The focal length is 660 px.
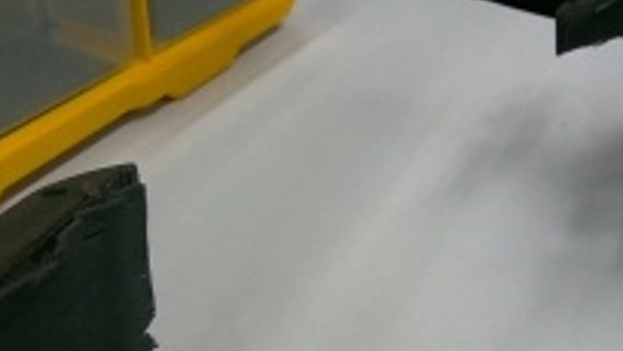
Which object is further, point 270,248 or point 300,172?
point 300,172

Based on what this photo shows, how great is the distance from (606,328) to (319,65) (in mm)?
235

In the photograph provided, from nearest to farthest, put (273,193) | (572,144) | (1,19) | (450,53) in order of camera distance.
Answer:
(1,19) < (273,193) < (572,144) < (450,53)

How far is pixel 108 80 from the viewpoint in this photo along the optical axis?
335 mm

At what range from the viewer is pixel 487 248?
28.6cm

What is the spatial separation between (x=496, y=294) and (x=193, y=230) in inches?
5.07

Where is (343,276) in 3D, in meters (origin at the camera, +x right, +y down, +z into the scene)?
(0.014, 0.041, 0.270)

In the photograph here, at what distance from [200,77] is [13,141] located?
0.114 meters

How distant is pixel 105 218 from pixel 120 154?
25.2cm

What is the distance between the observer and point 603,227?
298 millimetres

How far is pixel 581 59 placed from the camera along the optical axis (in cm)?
44.0

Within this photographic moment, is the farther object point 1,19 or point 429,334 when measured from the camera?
point 1,19

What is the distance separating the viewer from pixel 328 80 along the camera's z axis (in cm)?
39.6

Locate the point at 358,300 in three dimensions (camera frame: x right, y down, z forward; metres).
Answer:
(0.019, 0.049, 0.259)

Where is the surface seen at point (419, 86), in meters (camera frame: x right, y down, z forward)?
(0.067, -0.054, 0.397)

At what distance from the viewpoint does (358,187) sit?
317 mm

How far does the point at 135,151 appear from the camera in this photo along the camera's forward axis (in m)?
0.331

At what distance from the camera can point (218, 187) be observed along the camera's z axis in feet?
1.026

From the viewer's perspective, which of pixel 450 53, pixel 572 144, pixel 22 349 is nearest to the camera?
pixel 22 349

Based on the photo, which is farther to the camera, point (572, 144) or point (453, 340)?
point (572, 144)

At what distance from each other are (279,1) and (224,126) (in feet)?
0.394

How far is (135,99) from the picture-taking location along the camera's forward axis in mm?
341

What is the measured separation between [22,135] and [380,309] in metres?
0.166
